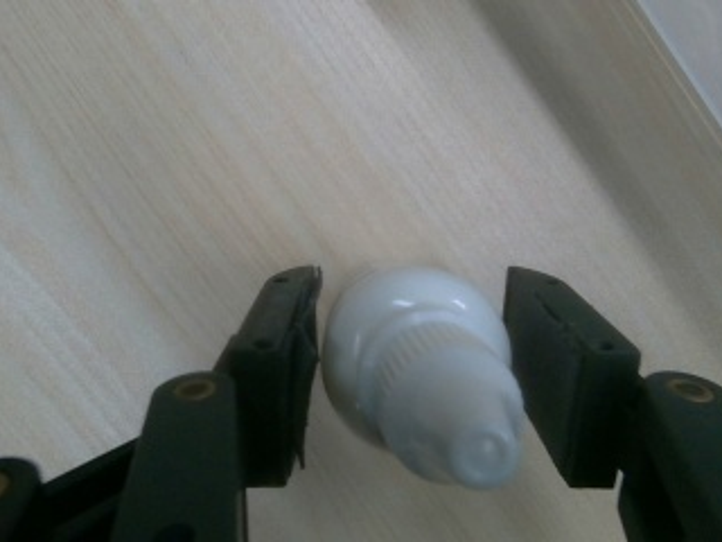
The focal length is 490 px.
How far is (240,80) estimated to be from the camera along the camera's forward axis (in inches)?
4.74

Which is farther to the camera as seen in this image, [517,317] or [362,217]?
[362,217]

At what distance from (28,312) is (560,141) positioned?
14.2cm

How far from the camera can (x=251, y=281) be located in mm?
124

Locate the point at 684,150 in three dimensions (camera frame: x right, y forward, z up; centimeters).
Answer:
(8.6, 12.9, 3.2)

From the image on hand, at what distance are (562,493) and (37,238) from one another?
153 mm

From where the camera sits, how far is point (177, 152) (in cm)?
12.1

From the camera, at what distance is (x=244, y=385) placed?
0.233ft

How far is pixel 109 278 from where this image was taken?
0.122 metres

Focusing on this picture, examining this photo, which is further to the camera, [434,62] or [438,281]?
[434,62]

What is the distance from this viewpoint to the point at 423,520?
0.433 ft

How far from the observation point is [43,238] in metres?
0.120

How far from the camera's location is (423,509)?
132mm

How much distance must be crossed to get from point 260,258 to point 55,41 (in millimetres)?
71

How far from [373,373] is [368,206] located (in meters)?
0.057

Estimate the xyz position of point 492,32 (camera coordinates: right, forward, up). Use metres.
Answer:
(0.033, 0.123, 0.060)

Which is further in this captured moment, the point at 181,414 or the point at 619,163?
the point at 619,163
